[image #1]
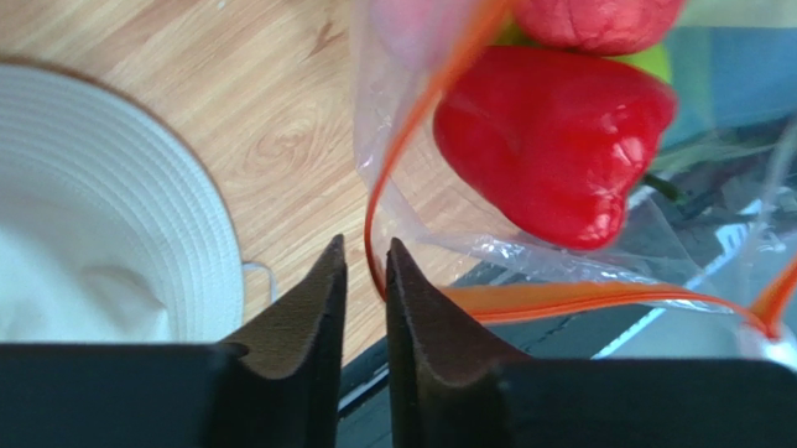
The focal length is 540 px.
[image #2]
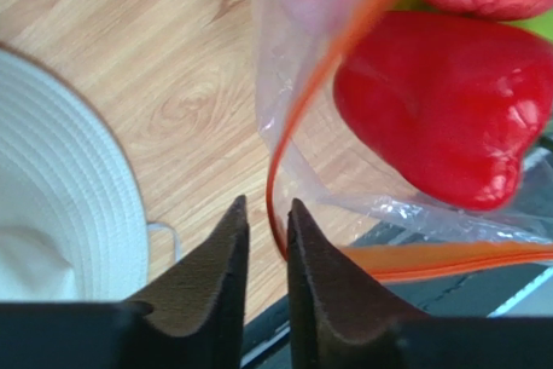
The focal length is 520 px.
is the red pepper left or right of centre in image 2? right
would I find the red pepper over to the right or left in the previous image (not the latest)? right
